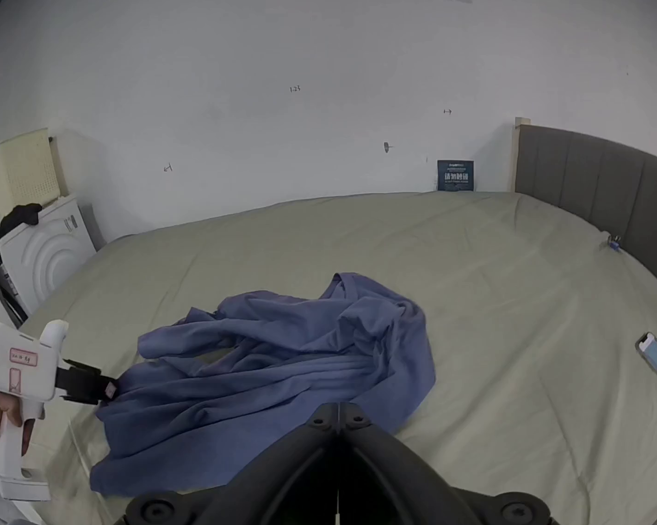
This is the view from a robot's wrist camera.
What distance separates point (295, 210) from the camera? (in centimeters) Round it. About 91 cm
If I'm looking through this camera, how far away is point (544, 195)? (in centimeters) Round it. About 73 cm
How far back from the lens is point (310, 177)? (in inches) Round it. About 43 in
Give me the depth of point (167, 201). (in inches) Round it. About 45 in
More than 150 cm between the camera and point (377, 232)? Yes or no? No
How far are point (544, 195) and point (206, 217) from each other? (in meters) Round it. About 1.43 m
